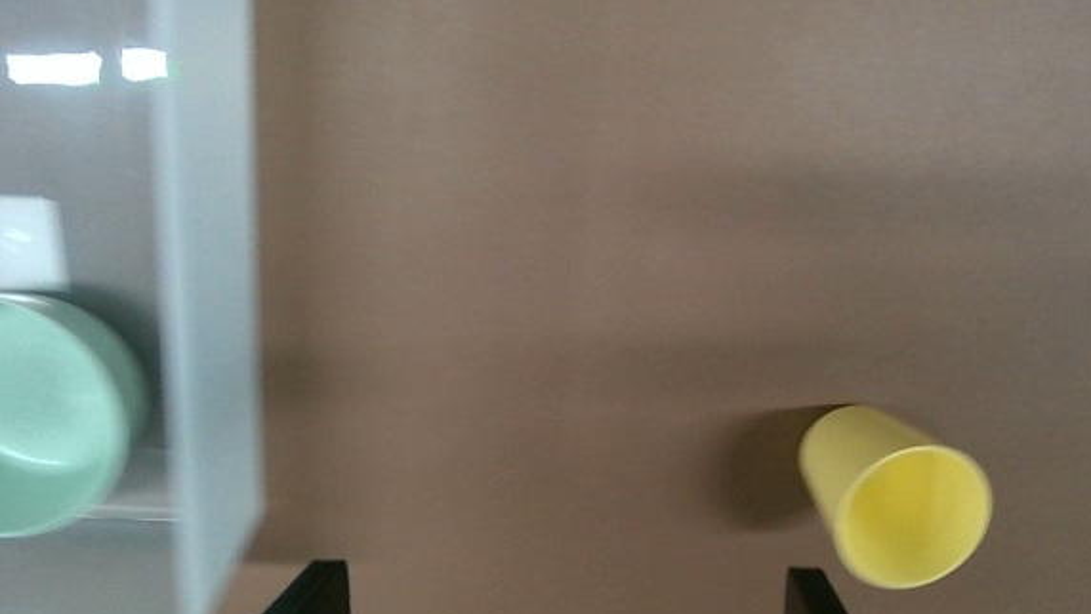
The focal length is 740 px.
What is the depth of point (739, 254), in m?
0.397
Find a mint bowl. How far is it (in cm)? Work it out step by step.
Location: (48, 445)
Endpoints: (74, 307), (74, 521)
Span in the image = 521 − 307 = 214 px
Actual span ≈ 10.3 cm
Distance from the camera = focal length × actual span ÷ span in the image = 740 × 10.3 ÷ 214 = 35.6 cm
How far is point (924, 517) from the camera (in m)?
0.390
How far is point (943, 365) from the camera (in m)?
0.427
